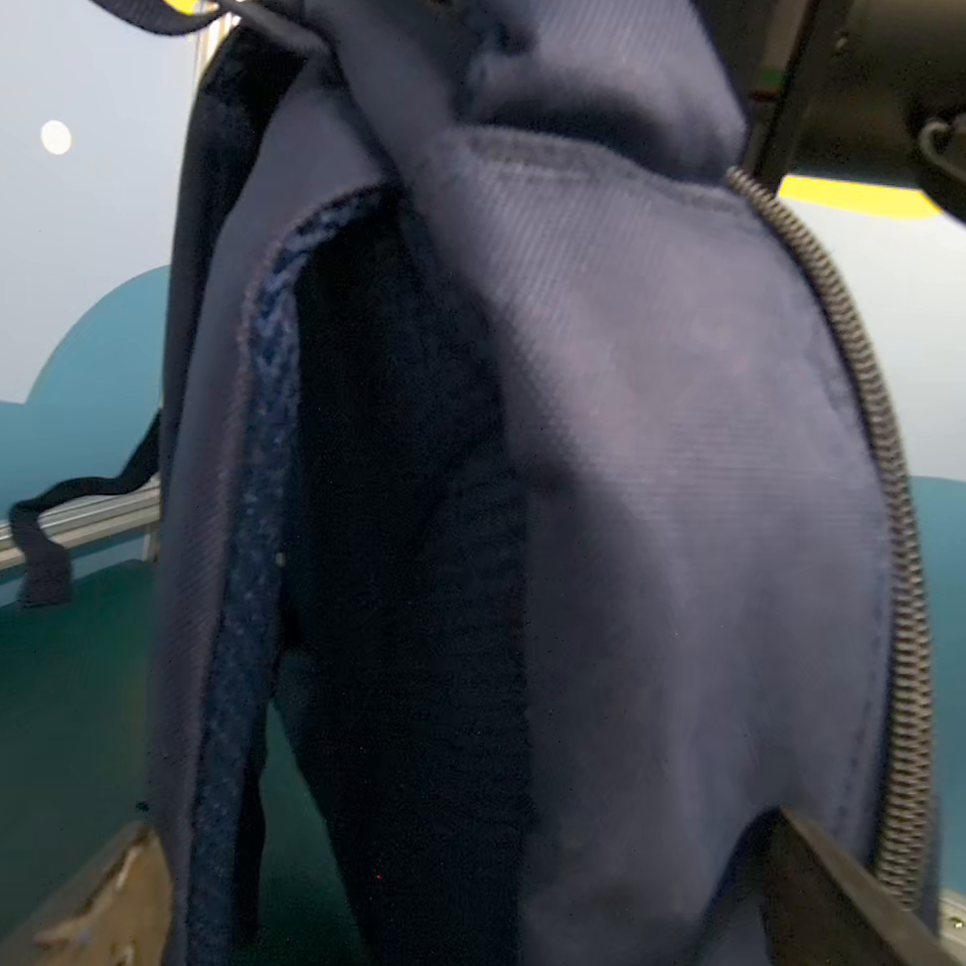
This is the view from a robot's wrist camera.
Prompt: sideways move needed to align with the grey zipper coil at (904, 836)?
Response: Right 55 millimetres

